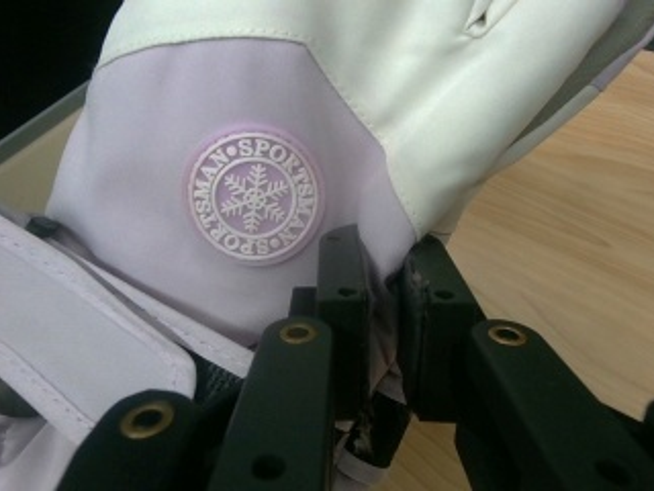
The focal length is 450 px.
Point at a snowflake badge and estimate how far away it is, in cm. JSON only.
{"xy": [252, 193], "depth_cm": 9.2}
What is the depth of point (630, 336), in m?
0.232
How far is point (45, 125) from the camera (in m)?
0.318
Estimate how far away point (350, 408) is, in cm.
8.0
